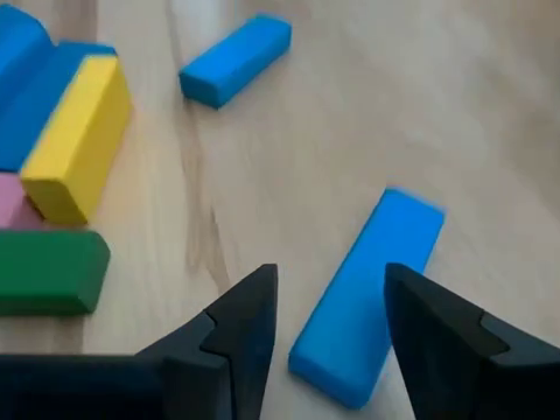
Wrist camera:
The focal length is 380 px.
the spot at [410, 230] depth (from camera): 136 millimeters
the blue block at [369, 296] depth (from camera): 120 millimeters
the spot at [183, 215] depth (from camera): 156 millimeters
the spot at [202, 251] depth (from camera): 145 millimeters
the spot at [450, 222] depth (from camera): 156 millimeters
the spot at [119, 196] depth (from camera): 161 millimeters
